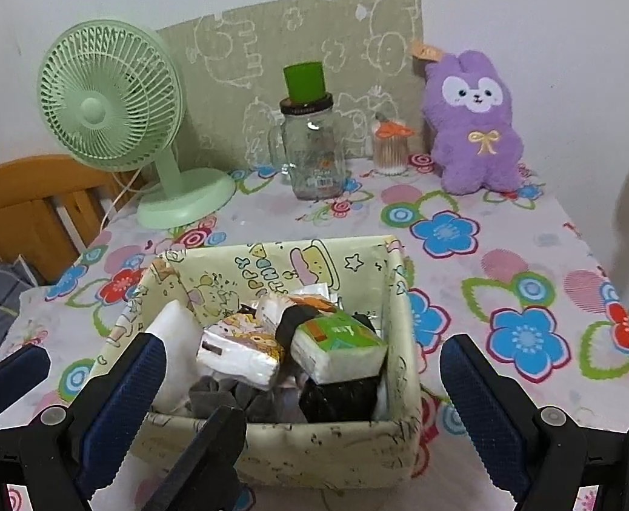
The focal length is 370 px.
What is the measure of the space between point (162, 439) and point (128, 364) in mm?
112

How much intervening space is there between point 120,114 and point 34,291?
50.7cm

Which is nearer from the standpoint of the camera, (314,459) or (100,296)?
(314,459)

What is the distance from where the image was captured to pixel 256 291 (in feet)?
0.986

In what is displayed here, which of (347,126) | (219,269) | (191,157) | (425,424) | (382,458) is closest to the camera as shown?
(382,458)

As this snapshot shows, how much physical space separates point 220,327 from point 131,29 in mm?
353

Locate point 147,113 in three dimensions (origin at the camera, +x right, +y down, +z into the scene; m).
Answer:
(-0.199, -0.168, 0.390)

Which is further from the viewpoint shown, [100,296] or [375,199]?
[375,199]

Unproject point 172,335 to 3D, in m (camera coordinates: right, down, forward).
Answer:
(-0.095, 0.055, 0.236)

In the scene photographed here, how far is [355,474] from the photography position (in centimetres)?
18.9

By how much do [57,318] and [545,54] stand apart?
825mm

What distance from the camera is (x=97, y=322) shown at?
0.381 m

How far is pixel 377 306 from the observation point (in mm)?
300

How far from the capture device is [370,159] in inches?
24.01

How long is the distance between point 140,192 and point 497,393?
64.1cm

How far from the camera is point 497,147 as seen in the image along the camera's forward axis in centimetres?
44.3

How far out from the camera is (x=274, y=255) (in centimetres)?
28.2

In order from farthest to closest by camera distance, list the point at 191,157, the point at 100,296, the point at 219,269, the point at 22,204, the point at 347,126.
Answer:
the point at 22,204 > the point at 191,157 > the point at 347,126 > the point at 100,296 > the point at 219,269

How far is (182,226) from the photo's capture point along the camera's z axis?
0.527 meters

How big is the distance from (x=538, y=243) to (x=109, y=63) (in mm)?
537

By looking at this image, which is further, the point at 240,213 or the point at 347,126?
the point at 347,126

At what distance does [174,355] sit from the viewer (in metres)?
0.231

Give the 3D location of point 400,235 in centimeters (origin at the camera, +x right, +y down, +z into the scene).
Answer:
(10.1, -2.2, 43.0)
